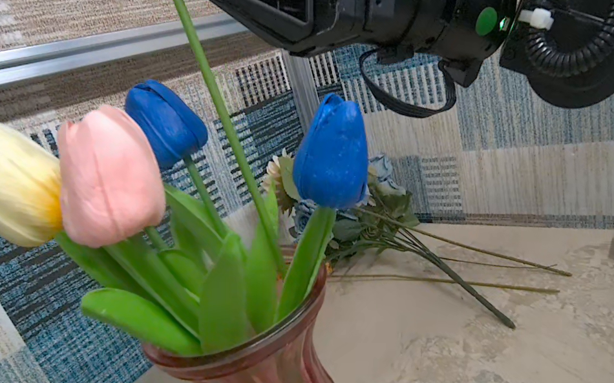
[INFO] pixel (293,143) depth (millimetres): 876
[INFO] pixel (414,31) depth value (millimetres): 242
[INFO] camera range to pixel (127,301) (millimetres): 177
